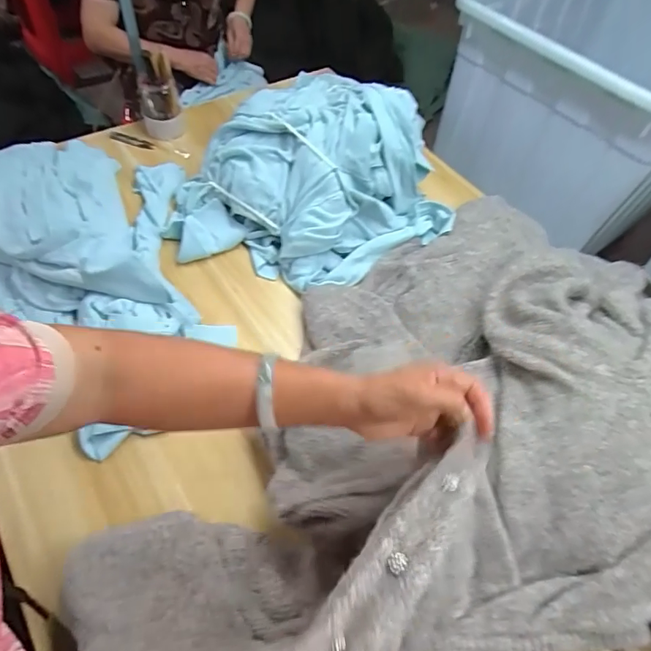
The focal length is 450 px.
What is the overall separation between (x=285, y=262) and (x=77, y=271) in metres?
0.321

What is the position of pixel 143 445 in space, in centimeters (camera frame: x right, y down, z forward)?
(-25.0, 16.5, 61.7)

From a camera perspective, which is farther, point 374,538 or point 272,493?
point 272,493

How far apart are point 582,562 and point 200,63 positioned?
1.336 metres

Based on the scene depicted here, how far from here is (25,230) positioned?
0.711m

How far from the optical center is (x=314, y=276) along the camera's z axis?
2.539ft

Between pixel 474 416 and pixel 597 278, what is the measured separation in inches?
20.37

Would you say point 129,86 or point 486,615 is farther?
point 129,86

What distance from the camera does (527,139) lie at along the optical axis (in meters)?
1.324

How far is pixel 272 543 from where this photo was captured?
0.551 meters

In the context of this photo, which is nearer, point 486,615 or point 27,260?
point 486,615

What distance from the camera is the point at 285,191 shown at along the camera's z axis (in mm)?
753

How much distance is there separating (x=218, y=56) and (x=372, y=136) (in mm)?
825

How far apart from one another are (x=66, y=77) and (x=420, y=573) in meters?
2.636

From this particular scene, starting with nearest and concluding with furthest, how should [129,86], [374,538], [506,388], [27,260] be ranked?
1. [374,538]
2. [506,388]
3. [27,260]
4. [129,86]

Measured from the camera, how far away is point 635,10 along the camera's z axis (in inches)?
57.39

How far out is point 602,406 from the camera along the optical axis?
52.8cm

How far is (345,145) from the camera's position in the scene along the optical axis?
2.485 ft

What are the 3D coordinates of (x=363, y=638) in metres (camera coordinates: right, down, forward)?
(0.027, 0.218, 0.313)

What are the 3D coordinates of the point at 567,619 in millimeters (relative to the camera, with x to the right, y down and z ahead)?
(272, 331, 505)

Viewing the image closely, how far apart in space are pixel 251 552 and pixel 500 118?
1344 millimetres

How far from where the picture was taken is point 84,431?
59.8 centimetres

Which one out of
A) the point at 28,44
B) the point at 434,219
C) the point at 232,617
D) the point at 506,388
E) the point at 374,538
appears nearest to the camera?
the point at 374,538
